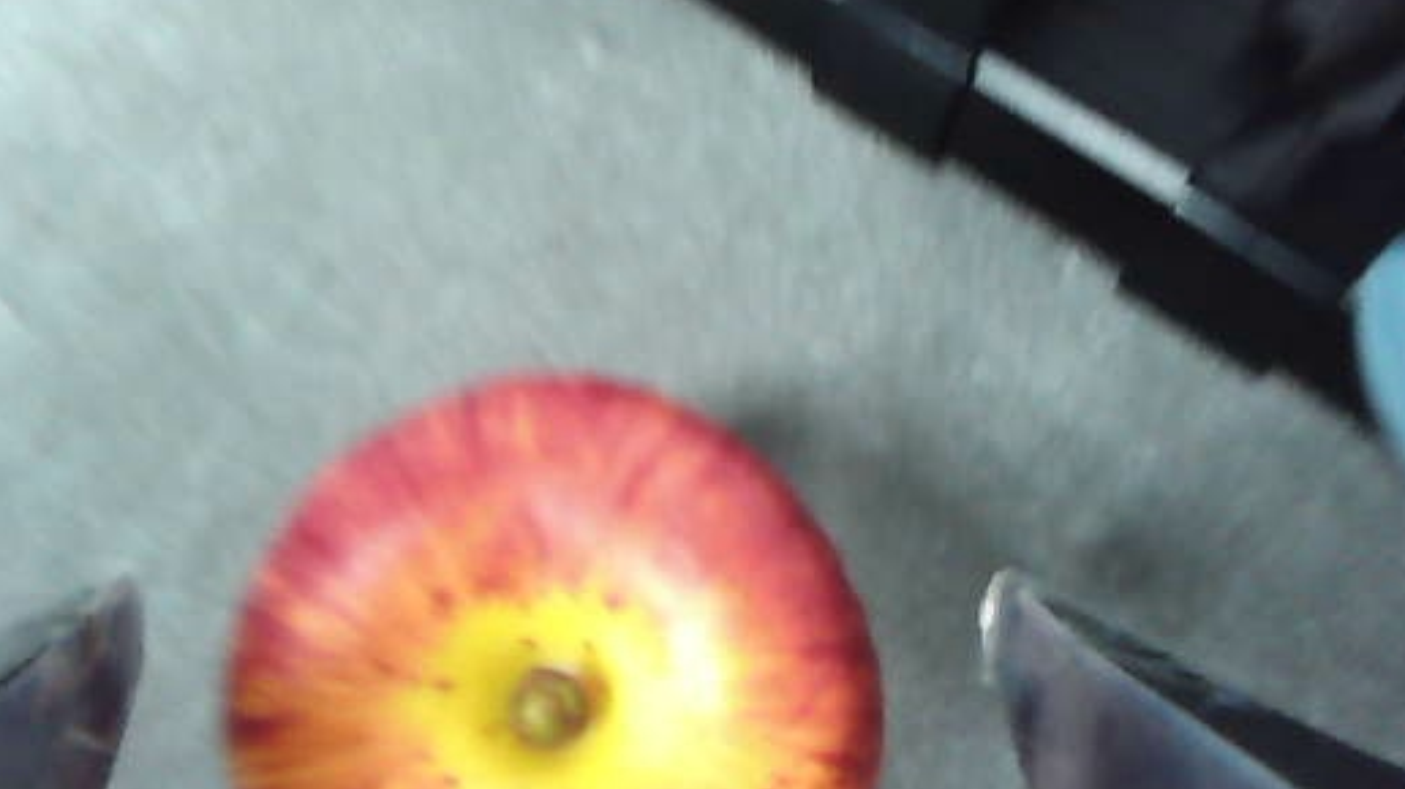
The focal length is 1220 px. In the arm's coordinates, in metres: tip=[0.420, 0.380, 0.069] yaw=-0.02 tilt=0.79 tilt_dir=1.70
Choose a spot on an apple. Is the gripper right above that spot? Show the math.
Apple: at (556, 673)
Where the gripper would land: (573, 608)
Offset right in the image ≈ 0.001 m
Offset up in the image ≈ -0.009 m
Image right, in the arm's axes = (cos(yaw), sin(yaw)) = (cos(-0.02), sin(-0.02)) = (1.000, -0.020)
Image up, in the arm's axes = (-sin(yaw), cos(yaw)) = (0.020, 1.000)
Move = offset right * image right + offset up * image up = 0.001 * (1.000, -0.020) + (-0.009) * (0.020, 1.000) = (0.001, -0.009) m
New position = tip + move = (0.420, 0.380) + (0.001, -0.009) = (0.421, 0.371) m
Length of the move = sqrt(0.001^2 + (-0.009)^2) = 0.009 m
Lined up (within 0.02 m)? 0.009 < 0.02, so yes
